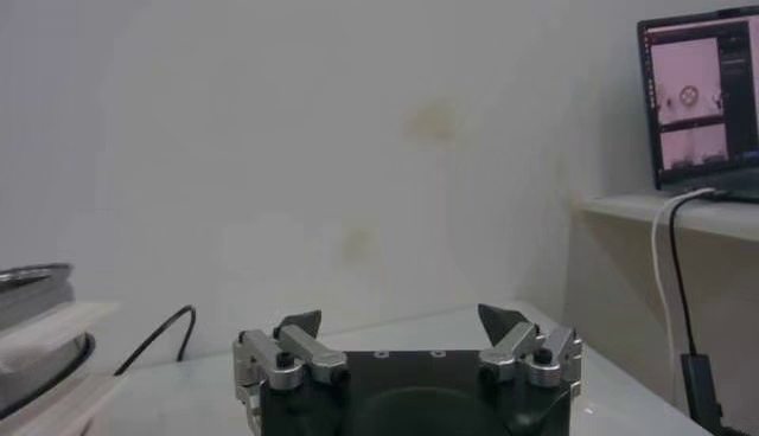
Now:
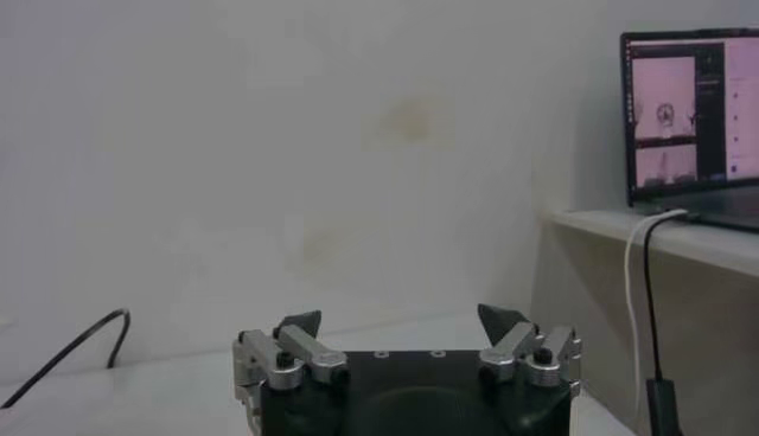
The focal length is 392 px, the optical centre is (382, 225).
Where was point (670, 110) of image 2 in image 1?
[694, 92]
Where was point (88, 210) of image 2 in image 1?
[155, 221]
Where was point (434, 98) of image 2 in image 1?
[458, 99]
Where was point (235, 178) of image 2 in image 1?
[280, 185]
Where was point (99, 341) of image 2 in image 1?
[171, 335]
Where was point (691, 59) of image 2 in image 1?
[713, 41]
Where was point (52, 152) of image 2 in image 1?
[125, 172]
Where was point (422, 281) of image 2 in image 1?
[457, 272]
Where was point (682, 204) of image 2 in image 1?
[710, 183]
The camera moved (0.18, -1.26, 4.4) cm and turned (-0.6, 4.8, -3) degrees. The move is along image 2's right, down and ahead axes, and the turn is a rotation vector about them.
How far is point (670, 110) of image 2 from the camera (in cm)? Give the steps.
Same point in image 1: (694, 92)
Lens distortion: small
With the camera's turn undone = (694, 92) rotated by (0.6, -4.8, 3) degrees = (651, 110)
Disparity in x = 651 - 670 = -19 px
Pixels from centre = 651 - 382 = 269 px
Depth = (focal length * move right - pixels from centre * move ahead) / disparity = (392 * 0.18 - 269 * 4.4) / (-19) = (70.56 - 1183.6) / (-19) = -1113.04 / (-19) = 58.6 cm
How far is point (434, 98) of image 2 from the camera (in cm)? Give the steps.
Same point in image 1: (458, 99)
Lens distortion: small
With the camera's turn undone = (458, 99) rotated by (0.6, -4.8, 3) degrees = (431, 99)
Disparity in x = 431 - 434 = -3 px, too small to triangulate
Estimated depth ~ 60.1 cm
